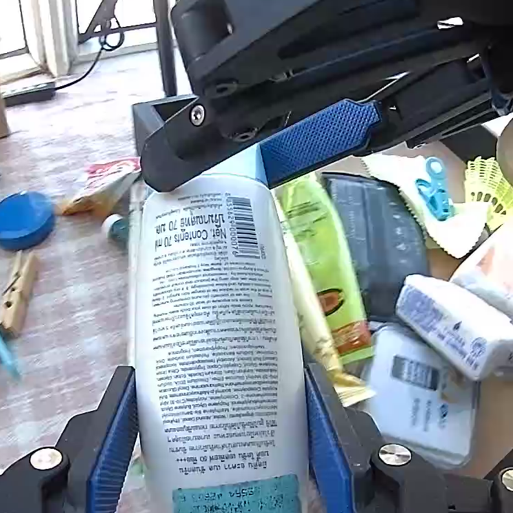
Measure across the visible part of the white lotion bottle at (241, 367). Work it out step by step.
Real size ≈ 4.4 cm
Opposite edges: (136, 381), (303, 359)
Size in pixels = sqrt((303 - 136)^2 + (381 - 359)^2) = 168 px
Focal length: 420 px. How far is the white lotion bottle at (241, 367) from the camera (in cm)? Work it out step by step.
Distance = focal length * real size / size in pixels = 420 * 4.4 / 168 = 11.0 cm
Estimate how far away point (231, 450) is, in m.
0.092
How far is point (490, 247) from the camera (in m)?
0.236
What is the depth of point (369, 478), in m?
0.071
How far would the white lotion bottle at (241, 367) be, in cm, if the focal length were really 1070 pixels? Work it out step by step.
Distance = focal length * real size / size in pixels = 1070 * 4.4 / 168 = 28.0 cm
